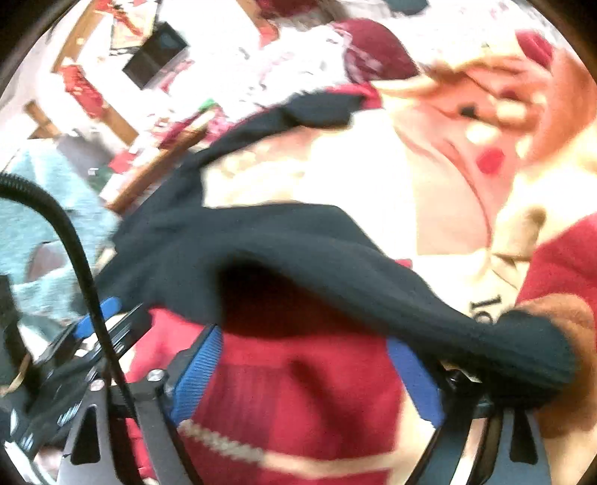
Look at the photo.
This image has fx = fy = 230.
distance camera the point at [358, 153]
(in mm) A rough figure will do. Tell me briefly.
About 222mm.
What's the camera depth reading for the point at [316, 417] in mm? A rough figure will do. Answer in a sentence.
The depth is 108mm.
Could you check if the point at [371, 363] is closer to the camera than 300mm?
Yes
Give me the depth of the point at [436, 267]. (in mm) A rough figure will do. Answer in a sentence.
It's 138mm away.
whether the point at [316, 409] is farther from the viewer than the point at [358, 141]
No
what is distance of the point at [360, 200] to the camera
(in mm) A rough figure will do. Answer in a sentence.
I'd estimate 189mm.
